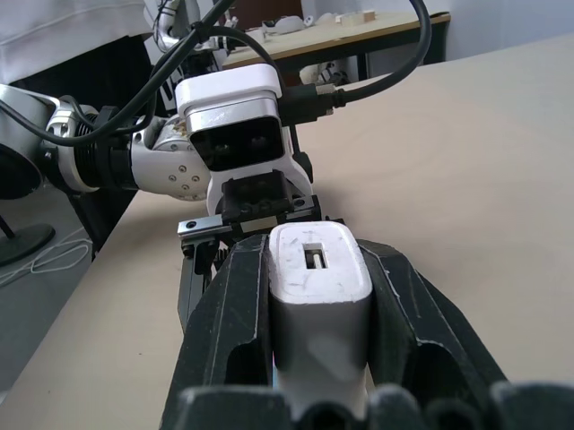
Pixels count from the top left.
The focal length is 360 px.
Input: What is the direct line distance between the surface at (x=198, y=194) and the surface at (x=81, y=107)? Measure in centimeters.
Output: Approximately 11.1cm.
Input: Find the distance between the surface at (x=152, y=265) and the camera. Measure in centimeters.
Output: That's 27.5cm.
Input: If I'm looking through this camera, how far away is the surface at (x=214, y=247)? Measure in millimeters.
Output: 191mm.
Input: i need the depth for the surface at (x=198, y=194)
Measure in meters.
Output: Depth: 0.287m.
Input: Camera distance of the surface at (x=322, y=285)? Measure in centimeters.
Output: The depth is 7.2cm.
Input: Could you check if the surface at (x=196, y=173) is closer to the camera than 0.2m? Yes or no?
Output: No.
